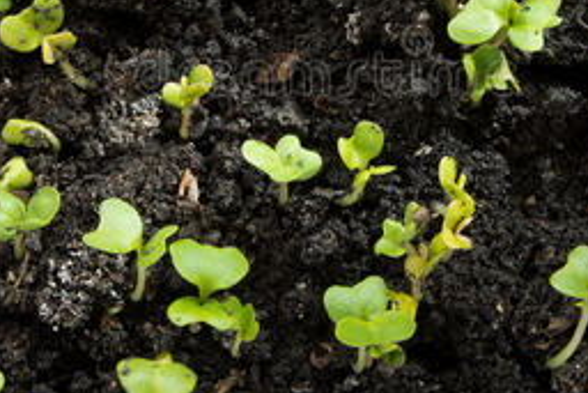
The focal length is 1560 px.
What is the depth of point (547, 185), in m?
0.33
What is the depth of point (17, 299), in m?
0.31
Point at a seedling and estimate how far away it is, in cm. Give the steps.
Position in the image: (439, 240)
Opposite edges: (405, 272), (465, 178)
Size in pixels = √((465 - 405)² + (272 - 178)²) = 112 px
Real size ≈ 2.2 cm
Depth = focal length × real size / size in pixels = 1560 × 2.2 / 112 = 30.6 cm
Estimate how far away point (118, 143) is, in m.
0.32
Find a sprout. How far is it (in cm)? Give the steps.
Position in the image: (207, 283)
Opposite edges: (189, 240), (240, 352)
Size in pixels = √((240 - 189)² + (352 - 240)²) = 123 px
Real size ≈ 2.3 cm
Depth = focal length × real size / size in pixels = 1560 × 2.3 / 123 = 29.2 cm
